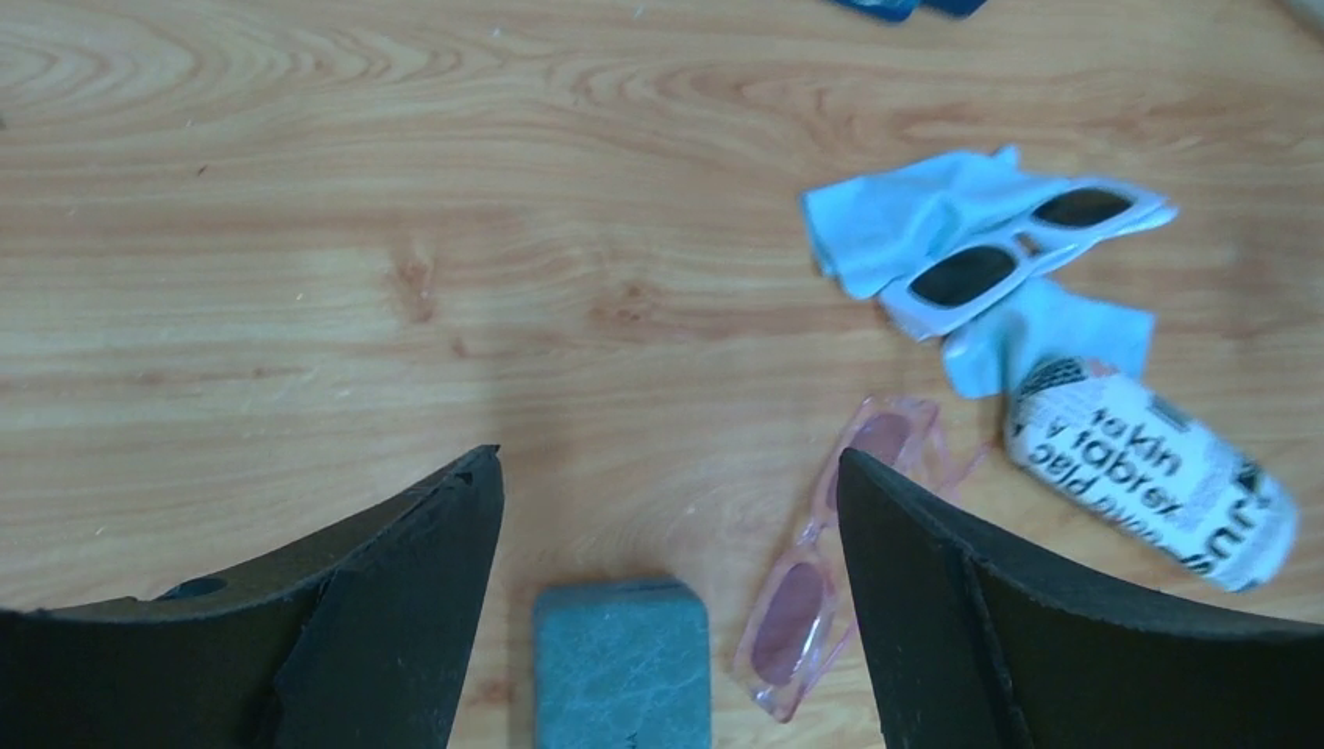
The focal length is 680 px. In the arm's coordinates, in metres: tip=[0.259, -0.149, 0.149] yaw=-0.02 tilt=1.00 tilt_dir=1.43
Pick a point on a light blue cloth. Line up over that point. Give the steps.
Light blue cloth: at (1045, 320)
Where the gripper would land: (604, 453)
Gap right in the picture ~ 0.198 m
Gap up in the picture ~ 0.062 m
Picture right, in the arm's axes = (cos(yaw), sin(yaw)) = (cos(-0.02), sin(-0.02)) = (1.000, -0.020)
Picture up, in the arm's axes = (-sin(yaw), cos(yaw)) = (0.020, 1.000)
Move = gap right * picture right + gap up * picture up = 0.198 * (1.000, -0.020) + 0.062 * (0.020, 1.000) = (0.199, 0.058) m
New position = tip + move = (0.259, -0.149) + (0.199, 0.058) = (0.458, -0.091) m
Distance to move = sqrt(0.199**2 + 0.058**2) = 0.207 m
Lined up already (within 0.02 m)? 0.207 >= 0.02, so no
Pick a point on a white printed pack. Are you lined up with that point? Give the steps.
White printed pack: at (1106, 443)
Where the gripper would land: (604, 453)
Gap right in the picture ~ 0.222 m
Gap up in the picture ~ 0.006 m
Picture right, in the arm's axes = (cos(yaw), sin(yaw)) = (cos(-0.02), sin(-0.02)) = (1.000, -0.020)
Picture up, in the arm's axes = (-sin(yaw), cos(yaw)) = (0.020, 1.000)
Move = gap right * picture right + gap up * picture up = 0.222 * (1.000, -0.020) + 0.006 * (0.020, 1.000) = (0.222, 0.002) m
New position = tip + move = (0.259, -0.149) + (0.222, 0.002) = (0.481, -0.147) m
Distance to move = sqrt(0.222**2 + 0.002**2) = 0.222 m
Lined up (within 0.02 m)? 0.222 >= 0.02, so no
